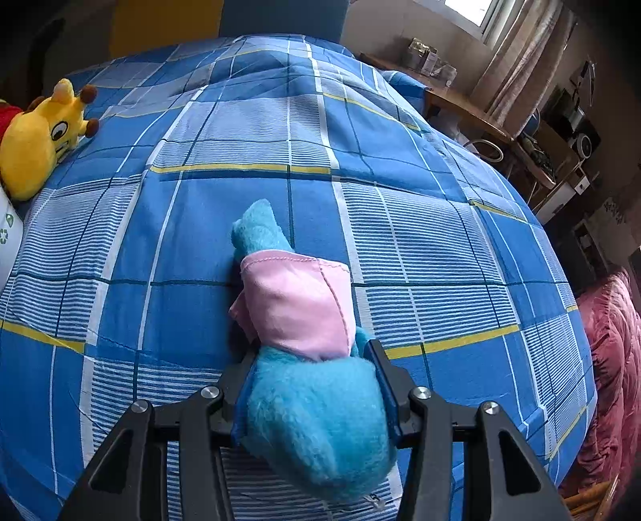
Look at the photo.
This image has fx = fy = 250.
> Length of the straight line joining the blue plaid bedspread at (400,225) and the spot at pixel (422,379)? If it isn't there, say "skip".
12.2 centimetres.
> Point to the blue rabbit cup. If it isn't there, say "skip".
skip
